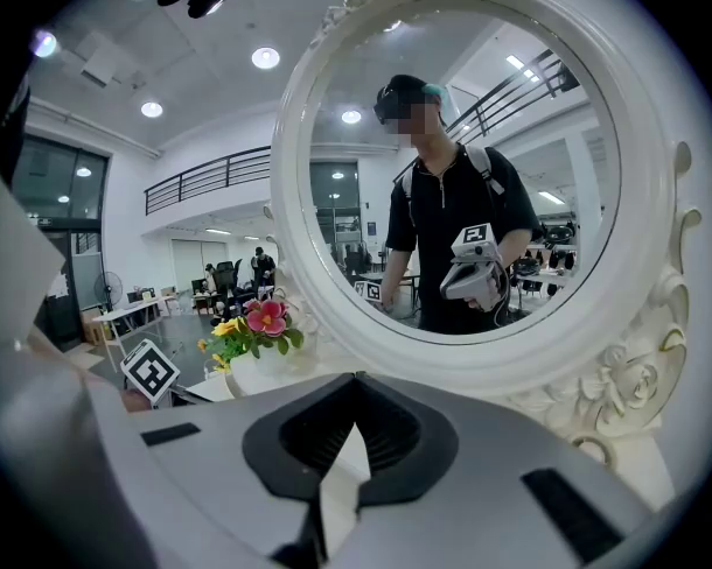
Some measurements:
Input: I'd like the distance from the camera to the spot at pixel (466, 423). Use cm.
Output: about 4.7 centimeters
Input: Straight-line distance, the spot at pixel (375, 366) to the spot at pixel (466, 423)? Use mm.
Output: about 181 millimeters
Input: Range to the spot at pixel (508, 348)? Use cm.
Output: about 13.7 centimeters
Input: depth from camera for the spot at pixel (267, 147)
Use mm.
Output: about 3030 millimeters
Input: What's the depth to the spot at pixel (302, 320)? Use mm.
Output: about 315 millimeters
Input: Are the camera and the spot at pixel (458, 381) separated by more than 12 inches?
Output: no
